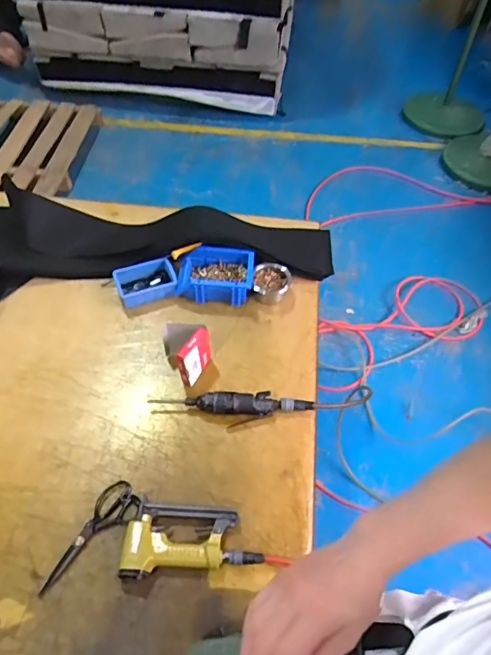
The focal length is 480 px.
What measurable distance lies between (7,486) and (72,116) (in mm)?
2024

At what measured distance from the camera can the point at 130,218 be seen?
1.345 metres

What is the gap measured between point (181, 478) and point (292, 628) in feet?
1.849

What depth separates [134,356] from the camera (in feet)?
3.549

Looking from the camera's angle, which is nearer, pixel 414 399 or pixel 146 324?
pixel 146 324

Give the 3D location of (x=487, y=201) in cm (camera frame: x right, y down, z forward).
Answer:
(116.9, -60.6, 230.4)

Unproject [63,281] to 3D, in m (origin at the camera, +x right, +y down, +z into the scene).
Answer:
(-0.458, -0.117, 1.202)

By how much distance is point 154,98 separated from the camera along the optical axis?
2502 mm

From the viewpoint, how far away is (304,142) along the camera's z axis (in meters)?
2.492

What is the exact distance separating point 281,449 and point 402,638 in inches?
21.62

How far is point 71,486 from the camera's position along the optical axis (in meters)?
0.912

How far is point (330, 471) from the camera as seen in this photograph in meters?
1.484

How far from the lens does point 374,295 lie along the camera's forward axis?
1.911 m

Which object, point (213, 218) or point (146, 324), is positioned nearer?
point (146, 324)

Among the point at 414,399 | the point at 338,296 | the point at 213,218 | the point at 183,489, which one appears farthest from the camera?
the point at 338,296

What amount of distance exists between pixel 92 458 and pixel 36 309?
405mm

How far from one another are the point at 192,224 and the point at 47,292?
396 mm

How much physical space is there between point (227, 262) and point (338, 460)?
736mm

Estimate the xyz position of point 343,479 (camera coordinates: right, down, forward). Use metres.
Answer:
(0.303, 0.473, 1.482)

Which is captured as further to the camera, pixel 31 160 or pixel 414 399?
pixel 31 160

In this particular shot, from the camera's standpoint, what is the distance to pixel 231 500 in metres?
0.913

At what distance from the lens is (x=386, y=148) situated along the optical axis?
2476mm

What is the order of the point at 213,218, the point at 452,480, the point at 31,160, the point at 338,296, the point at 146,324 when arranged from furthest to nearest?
the point at 31,160 → the point at 338,296 → the point at 213,218 → the point at 146,324 → the point at 452,480
